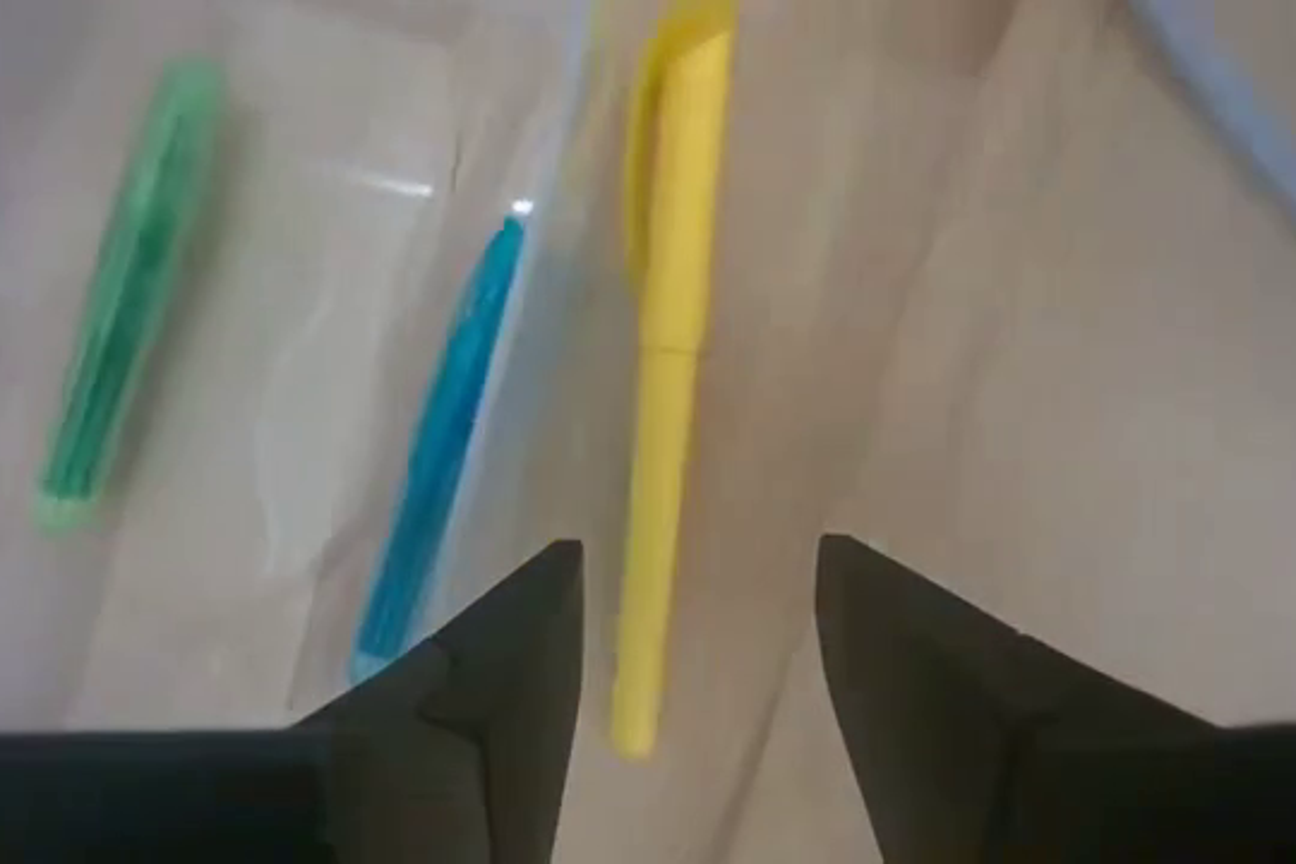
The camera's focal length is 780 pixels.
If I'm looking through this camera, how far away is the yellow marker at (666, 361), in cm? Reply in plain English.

From the lens, the yellow marker at (666, 361) is about 13.1 centimeters away.

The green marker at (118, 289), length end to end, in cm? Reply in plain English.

A ruler laid along the green marker at (118, 289) would read about 9.3 centimeters.

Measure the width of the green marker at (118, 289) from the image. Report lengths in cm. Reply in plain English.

The green marker at (118, 289) is roughly 1.4 centimeters across.

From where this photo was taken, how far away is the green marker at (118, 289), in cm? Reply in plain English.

The range from the camera to the green marker at (118, 289) is 14.2 centimeters.

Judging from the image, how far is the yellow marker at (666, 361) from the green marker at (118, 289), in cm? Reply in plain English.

Measured in 3D, the distance from the yellow marker at (666, 361) to the green marker at (118, 289) is 10.2 centimeters.

